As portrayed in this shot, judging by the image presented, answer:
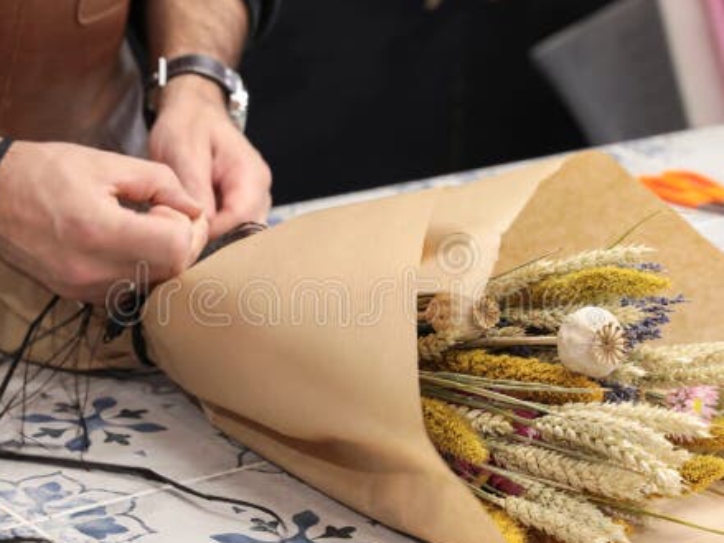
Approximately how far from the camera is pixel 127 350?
131 centimetres

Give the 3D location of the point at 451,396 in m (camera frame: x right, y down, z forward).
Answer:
(0.06, 0.08, 1.11)

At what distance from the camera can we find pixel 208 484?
1.16m

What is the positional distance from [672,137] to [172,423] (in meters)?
0.96

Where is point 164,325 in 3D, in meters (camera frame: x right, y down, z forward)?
(-0.15, 0.04, 1.22)

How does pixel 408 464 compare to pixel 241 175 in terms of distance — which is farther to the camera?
pixel 241 175

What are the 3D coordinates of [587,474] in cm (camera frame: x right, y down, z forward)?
(14, 12, 101)

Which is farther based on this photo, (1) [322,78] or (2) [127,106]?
(1) [322,78]

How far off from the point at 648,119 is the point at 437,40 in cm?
53

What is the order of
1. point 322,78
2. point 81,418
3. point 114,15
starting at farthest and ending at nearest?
point 322,78, point 114,15, point 81,418

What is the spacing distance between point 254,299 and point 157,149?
0.36m

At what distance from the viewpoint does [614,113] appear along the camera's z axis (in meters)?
3.51

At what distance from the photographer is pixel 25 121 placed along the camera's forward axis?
65.4 inches

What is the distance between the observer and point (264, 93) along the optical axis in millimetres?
3136

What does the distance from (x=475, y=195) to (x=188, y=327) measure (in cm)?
23

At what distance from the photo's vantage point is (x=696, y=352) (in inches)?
42.9

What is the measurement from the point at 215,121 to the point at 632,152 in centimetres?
61

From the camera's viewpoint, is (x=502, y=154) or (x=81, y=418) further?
(x=502, y=154)

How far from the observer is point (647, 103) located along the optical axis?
3.53m

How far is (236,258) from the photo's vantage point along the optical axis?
3.91 feet

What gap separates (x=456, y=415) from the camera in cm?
108

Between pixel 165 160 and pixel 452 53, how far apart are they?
6.52 feet

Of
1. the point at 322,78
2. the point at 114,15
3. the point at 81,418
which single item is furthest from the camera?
the point at 322,78
